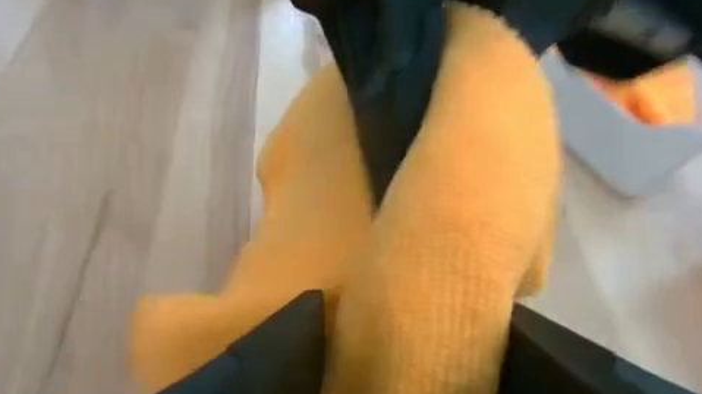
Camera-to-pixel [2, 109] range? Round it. About 25 cm
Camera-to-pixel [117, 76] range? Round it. About 30 cm
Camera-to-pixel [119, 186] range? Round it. About 24 cm
